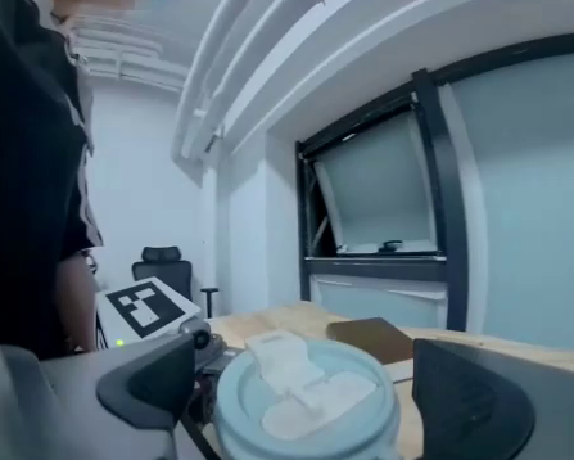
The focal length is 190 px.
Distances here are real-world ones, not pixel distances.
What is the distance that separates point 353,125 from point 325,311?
38.87 inches

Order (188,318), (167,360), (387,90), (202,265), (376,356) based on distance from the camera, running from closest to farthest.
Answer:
(167,360) < (188,318) < (376,356) < (387,90) < (202,265)

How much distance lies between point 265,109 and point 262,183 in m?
0.568

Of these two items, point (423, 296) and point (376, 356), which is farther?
point (423, 296)

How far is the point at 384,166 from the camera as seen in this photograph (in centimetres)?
104.6

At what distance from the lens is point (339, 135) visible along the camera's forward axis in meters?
1.089

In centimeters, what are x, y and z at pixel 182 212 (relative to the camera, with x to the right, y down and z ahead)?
(-108.8, -19.4, 192.0)

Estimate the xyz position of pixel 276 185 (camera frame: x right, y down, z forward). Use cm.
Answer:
(-6.9, -29.6, 128.4)

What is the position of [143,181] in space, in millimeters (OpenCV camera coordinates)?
(-1437, -503, 1704)

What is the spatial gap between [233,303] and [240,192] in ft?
3.271

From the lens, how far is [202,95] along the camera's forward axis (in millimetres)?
1810

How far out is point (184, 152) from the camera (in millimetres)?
1916

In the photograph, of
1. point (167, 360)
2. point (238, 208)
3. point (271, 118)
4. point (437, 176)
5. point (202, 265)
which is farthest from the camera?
point (202, 265)

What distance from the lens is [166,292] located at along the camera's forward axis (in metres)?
0.172

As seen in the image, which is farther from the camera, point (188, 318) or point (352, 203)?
point (352, 203)

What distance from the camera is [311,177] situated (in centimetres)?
139.3

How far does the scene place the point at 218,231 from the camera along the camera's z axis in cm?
173.6

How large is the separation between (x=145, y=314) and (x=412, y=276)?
2.998ft

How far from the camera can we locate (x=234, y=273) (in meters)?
1.653

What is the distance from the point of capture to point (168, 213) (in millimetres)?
1831

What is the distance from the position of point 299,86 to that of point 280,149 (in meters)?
0.441

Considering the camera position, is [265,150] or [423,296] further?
[265,150]

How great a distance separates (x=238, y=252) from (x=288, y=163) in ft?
2.653
